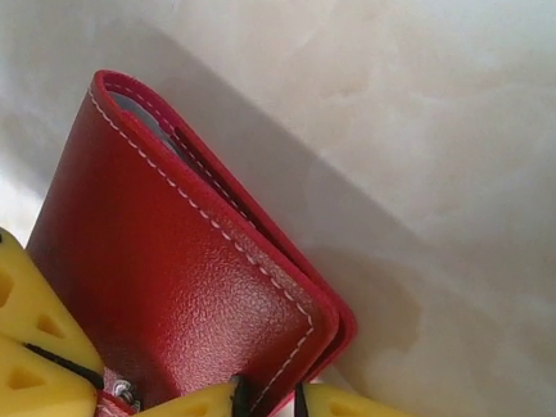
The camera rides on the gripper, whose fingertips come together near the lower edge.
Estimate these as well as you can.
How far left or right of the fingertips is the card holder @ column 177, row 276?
left: 1.8 centimetres
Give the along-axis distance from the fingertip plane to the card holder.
1.5 centimetres
